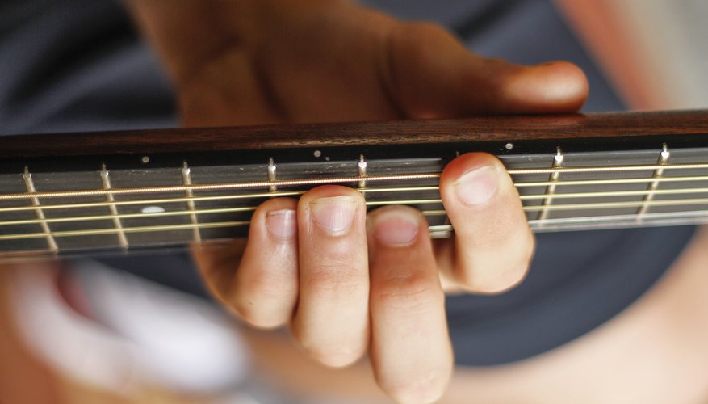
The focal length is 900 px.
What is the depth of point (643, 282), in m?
0.618
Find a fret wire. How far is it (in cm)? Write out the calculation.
Location: (39, 211)
Endpoints: (24, 167), (55, 251)
Size in the image = √((55 - 24)² + (251 - 167)²) = 90 px
Physical size ≈ 4.2 cm
Depth = focal length × physical size / size in the image = 900 × 4.2 / 90 = 42.0 cm
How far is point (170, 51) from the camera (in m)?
0.593
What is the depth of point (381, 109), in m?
0.547
